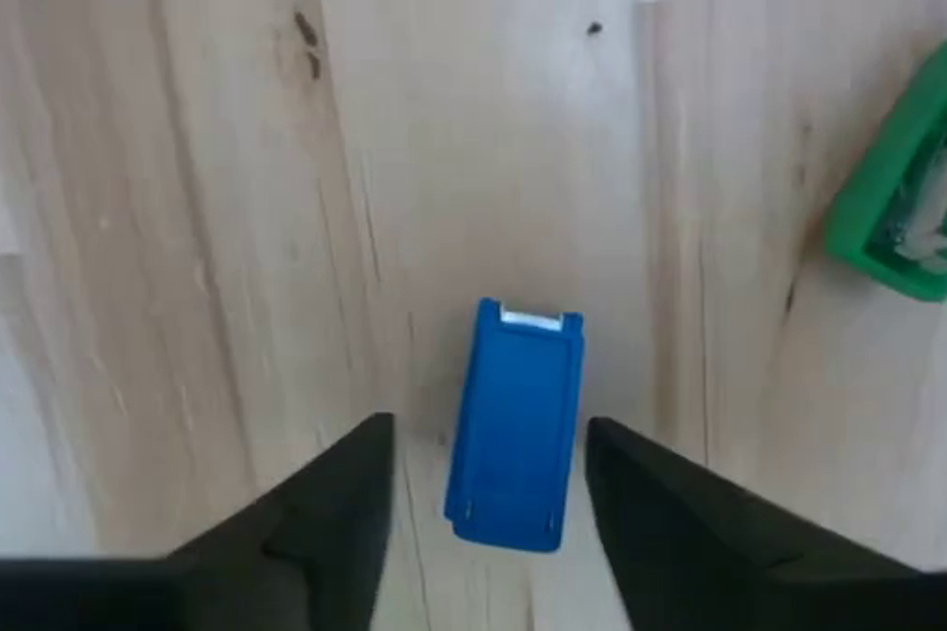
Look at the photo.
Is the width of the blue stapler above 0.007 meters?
yes
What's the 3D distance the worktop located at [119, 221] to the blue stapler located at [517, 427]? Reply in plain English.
The distance separating the worktop and the blue stapler is roughly 0.08 meters.
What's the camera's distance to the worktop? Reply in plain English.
In camera coordinates, the worktop has a depth of 0.10 meters.
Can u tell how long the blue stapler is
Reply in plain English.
The object referred to as the blue stapler is roughly 0.04 meters long.
